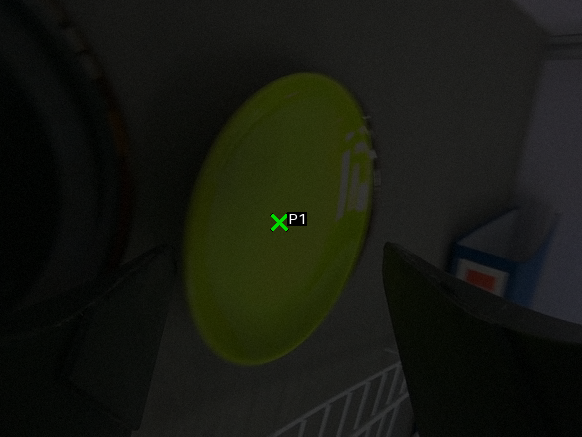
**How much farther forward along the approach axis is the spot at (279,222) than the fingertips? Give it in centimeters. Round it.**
5 cm.

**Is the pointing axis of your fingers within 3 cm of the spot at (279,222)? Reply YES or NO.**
NO.

